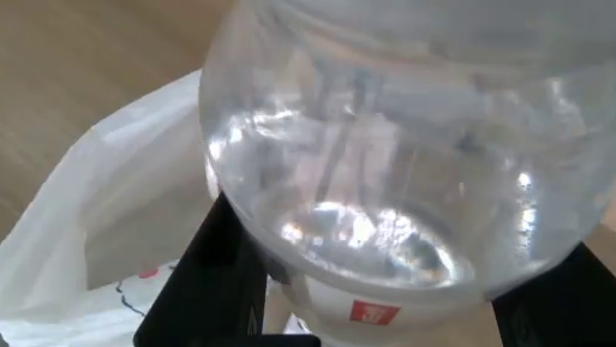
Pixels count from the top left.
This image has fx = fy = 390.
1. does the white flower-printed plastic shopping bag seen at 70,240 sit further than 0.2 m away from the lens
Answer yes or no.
Yes
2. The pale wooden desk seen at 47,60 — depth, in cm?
52.1 cm
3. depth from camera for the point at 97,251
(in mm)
371 mm
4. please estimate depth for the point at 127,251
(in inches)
15.1 in
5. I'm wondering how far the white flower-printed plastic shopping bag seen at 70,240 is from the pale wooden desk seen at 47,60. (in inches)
11.8 in
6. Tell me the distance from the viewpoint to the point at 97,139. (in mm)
347 mm
